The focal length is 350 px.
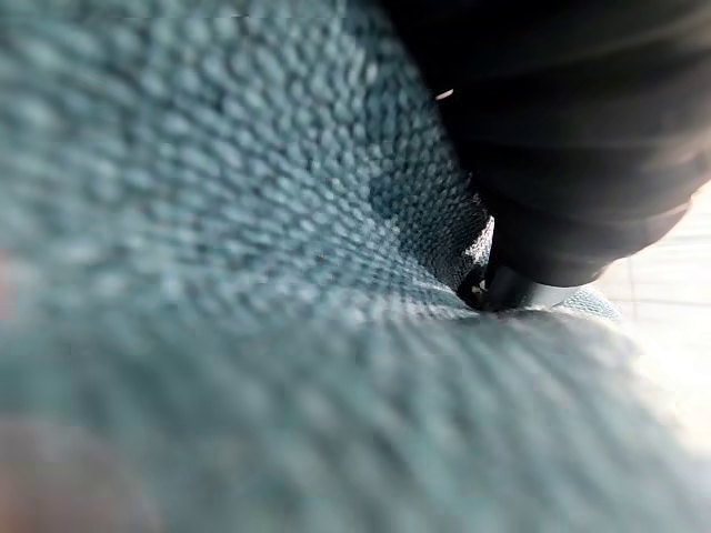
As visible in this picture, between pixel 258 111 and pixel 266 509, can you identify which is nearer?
pixel 266 509

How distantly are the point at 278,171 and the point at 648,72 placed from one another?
0.079m

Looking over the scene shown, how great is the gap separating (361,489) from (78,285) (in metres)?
0.048

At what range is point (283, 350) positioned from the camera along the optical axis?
2.50 inches

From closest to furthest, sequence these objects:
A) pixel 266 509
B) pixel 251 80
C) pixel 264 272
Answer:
pixel 266 509 < pixel 251 80 < pixel 264 272

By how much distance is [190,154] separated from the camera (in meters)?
0.076

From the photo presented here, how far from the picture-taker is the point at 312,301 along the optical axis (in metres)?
0.091

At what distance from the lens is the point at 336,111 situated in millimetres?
81

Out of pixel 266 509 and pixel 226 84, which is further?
pixel 226 84

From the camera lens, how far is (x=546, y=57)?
0.206ft

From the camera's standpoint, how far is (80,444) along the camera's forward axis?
0.158 feet

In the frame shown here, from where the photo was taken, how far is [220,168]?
0.267 feet

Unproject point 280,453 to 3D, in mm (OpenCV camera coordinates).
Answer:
(-10, 20, 41)

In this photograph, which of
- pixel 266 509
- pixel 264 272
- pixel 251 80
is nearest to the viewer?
pixel 266 509

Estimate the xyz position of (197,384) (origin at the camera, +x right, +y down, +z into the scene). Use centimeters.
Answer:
(-2.2, 1.3, 4.7)

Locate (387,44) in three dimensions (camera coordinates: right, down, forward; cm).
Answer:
(0.5, -5.3, 7.7)

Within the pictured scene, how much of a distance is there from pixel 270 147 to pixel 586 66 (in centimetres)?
6.3

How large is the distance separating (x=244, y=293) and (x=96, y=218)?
3.6 centimetres

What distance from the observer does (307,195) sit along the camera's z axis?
3.84 inches

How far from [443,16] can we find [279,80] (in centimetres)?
3.4

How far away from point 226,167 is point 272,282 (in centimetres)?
2.9

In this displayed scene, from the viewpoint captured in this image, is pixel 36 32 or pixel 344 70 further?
pixel 344 70

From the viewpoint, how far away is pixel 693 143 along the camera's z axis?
0.228ft
